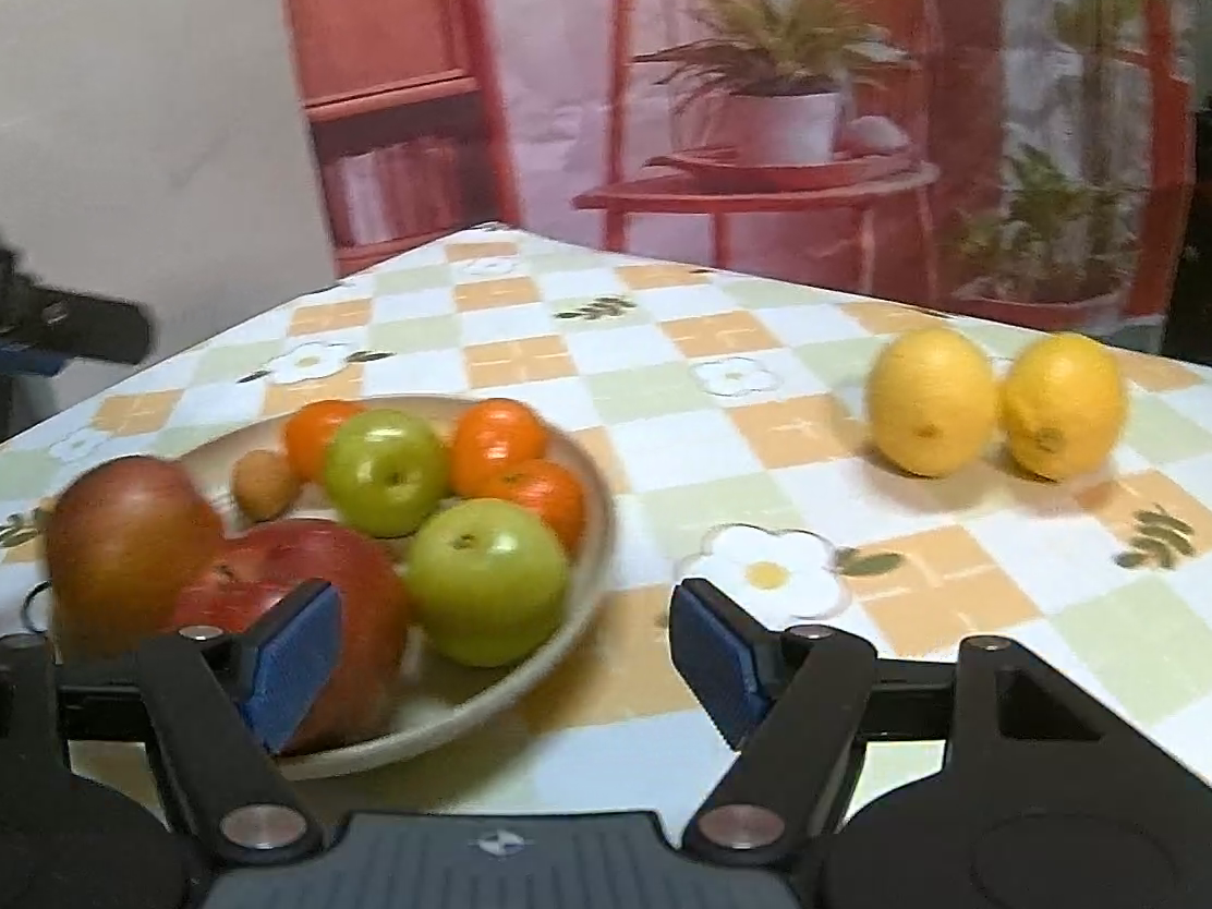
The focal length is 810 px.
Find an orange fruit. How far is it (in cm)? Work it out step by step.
Location: (496, 434)
Endpoints: (451, 470), (533, 410)
Apparent span = √((533 - 451)² + (470 - 410)²) = 102 px
Real span ≈ 3.6 cm
Depth = focal length · real span / apparent span = 810 · 3.6 / 102 = 28.6 cm
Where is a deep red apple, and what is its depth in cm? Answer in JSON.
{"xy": [273, 557], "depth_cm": 19.7}
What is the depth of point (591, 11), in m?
0.79
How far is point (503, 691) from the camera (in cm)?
19.2
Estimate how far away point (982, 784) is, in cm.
5.5
